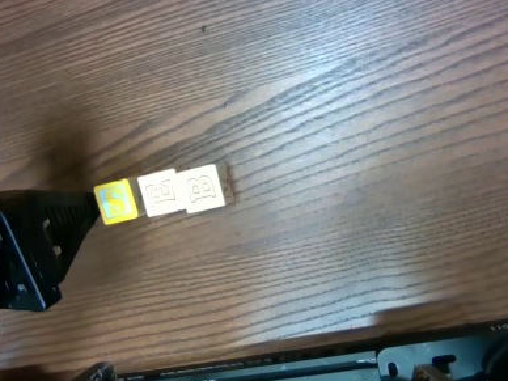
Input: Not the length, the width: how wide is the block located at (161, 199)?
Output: I'd estimate 2.6 centimetres.
